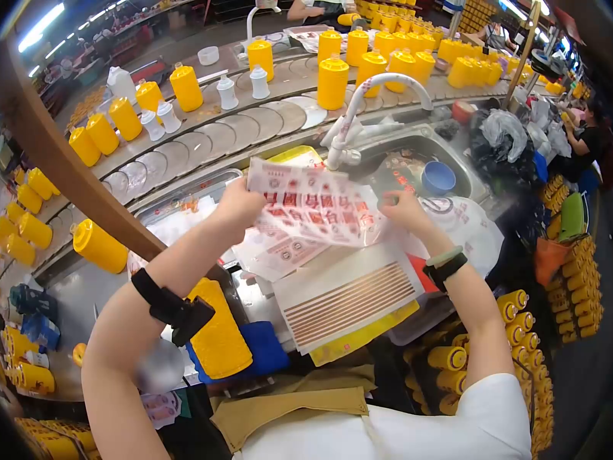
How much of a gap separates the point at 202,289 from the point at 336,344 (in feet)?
0.86

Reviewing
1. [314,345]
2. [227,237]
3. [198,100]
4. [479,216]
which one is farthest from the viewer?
[198,100]

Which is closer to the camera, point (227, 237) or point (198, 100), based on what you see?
point (227, 237)

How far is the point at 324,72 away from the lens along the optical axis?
1.934ft

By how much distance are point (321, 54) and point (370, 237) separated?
77.8 cm

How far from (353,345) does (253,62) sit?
918 mm

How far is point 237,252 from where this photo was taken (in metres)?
0.48

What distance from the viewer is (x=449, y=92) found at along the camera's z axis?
2.681ft

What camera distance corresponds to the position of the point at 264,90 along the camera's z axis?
67.4 centimetres

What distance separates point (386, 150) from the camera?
687mm

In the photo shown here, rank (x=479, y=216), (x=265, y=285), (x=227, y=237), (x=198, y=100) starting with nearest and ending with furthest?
1. (x=227, y=237)
2. (x=265, y=285)
3. (x=479, y=216)
4. (x=198, y=100)

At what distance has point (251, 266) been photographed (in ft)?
1.54

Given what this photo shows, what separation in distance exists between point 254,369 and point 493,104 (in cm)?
139.6

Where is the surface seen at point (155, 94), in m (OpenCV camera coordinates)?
(-0.495, -0.432, 0.552)

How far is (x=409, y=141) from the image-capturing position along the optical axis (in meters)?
0.69

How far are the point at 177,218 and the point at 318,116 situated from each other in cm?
51.2

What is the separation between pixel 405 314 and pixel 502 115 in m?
0.72

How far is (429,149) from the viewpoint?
2.266 feet

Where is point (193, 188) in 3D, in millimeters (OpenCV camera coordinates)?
(-296, -107, 562)

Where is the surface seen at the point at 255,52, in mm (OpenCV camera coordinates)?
(-189, -634, 655)

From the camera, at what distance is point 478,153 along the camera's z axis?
61.9 cm
